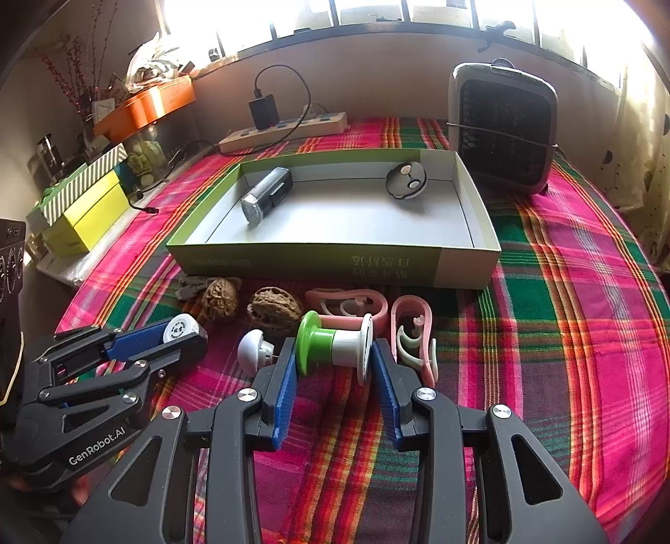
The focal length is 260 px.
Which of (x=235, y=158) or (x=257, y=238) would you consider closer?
(x=257, y=238)

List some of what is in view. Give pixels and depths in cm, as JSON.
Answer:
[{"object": "green-and-white spool", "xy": [335, 347], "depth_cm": 10.7}, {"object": "green box", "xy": [318, 262], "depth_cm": 15.8}]

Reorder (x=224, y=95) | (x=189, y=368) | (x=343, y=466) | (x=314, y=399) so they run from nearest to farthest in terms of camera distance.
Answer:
(x=343, y=466)
(x=314, y=399)
(x=189, y=368)
(x=224, y=95)

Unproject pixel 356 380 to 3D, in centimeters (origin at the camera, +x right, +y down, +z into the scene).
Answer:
(1.2, 5.2, 12.6)

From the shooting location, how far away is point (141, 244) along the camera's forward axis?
10.51 inches

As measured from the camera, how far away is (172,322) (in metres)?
0.145

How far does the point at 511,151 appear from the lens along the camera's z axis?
17.9 cm

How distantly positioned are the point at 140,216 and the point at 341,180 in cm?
33.5

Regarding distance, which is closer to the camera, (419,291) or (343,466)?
(343,466)

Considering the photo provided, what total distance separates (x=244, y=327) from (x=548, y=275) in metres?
0.221

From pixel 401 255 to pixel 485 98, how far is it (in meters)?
0.186

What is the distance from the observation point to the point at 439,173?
0.756 ft

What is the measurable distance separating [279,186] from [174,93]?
1.484 feet

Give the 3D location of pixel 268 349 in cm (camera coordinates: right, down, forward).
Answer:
(-3.4, 3.6, 12.7)

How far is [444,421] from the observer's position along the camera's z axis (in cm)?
6.3

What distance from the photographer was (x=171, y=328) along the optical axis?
0.142m

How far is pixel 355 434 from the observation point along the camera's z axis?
0.107 meters

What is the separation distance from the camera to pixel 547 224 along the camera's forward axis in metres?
0.175
